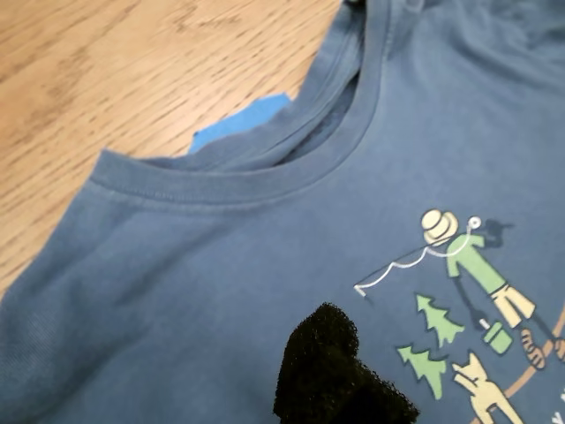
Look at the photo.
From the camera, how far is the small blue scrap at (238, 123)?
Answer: About 173 millimetres.
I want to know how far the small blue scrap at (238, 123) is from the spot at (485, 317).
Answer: About 172 millimetres.
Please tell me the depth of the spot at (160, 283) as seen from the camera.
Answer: About 144 millimetres.
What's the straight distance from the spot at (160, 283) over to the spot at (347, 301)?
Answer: About 92 millimetres.
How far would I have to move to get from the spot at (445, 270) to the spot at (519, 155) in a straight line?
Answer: About 98 millimetres.
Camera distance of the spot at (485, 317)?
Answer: About 167 millimetres.
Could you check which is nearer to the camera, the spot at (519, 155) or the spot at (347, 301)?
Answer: The spot at (347, 301).
